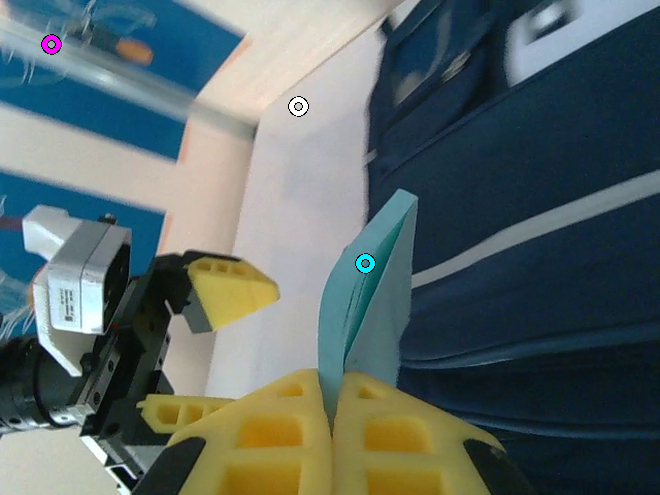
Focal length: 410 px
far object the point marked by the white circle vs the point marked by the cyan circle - the point marked by the white circle
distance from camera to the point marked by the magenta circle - 28.2 inches
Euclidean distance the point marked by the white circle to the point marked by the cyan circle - 26.7 inches
